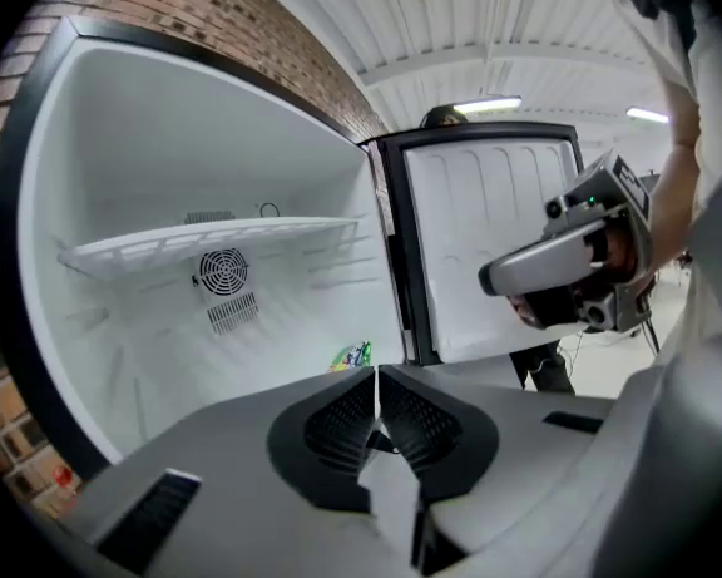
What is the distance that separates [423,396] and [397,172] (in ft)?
1.003

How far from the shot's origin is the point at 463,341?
1.064ft

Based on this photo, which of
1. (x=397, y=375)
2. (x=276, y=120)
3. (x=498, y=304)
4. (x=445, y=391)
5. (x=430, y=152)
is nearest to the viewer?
(x=445, y=391)

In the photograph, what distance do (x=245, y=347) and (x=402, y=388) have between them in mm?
313

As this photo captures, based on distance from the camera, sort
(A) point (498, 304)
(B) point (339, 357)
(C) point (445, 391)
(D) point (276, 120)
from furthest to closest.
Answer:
1. (B) point (339, 357)
2. (A) point (498, 304)
3. (D) point (276, 120)
4. (C) point (445, 391)

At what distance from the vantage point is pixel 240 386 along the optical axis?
0.280 metres

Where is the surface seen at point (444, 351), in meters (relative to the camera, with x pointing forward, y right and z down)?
(0.336, 0.157, 0.122)

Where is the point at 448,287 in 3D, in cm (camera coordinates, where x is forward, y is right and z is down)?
(31.0, 15.1, -0.1)

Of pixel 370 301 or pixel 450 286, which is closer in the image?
pixel 450 286

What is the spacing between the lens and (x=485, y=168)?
0.235 m

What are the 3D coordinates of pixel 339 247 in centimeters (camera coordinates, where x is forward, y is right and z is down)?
(34.6, -4.1, -7.7)

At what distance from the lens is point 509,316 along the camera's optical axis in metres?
0.289

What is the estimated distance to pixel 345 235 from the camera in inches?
13.09

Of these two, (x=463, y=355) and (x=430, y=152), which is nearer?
(x=430, y=152)

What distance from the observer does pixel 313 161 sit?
0.245 metres

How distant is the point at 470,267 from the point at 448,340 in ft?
0.465

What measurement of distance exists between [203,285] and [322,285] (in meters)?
0.216

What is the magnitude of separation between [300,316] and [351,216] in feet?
0.800

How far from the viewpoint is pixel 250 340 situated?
309 mm

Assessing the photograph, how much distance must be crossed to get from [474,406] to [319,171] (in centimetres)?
34.8

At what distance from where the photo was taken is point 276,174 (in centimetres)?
25.3

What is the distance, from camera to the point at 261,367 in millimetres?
323
